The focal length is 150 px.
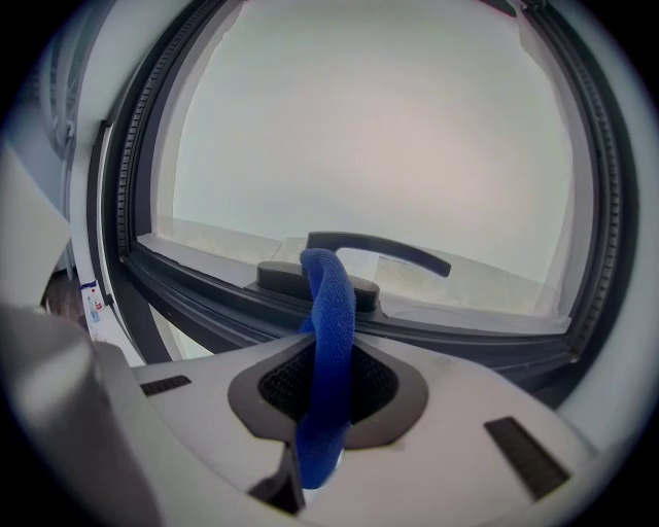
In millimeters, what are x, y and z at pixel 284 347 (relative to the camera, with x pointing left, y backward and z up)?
(27, -78, -50)

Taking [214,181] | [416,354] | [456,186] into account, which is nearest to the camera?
[416,354]

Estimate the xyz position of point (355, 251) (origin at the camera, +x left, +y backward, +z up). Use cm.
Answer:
(-2.4, -15.9, 0.7)

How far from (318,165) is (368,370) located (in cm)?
17.4

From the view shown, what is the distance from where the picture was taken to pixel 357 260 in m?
0.160

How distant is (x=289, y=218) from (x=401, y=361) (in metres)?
0.159

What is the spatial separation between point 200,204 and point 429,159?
11.87 inches

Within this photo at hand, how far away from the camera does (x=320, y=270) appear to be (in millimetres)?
103

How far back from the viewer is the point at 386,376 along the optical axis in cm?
6.2

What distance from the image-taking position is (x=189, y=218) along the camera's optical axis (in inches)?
7.75

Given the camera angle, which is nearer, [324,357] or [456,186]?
[324,357]

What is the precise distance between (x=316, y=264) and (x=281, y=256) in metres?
0.085

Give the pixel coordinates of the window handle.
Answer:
[383,249]

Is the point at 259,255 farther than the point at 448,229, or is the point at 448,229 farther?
the point at 259,255

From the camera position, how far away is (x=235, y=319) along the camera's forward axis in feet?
0.391

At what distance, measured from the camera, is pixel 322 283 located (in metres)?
0.096

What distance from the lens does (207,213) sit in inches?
7.36

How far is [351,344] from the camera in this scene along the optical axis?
0.259 feet
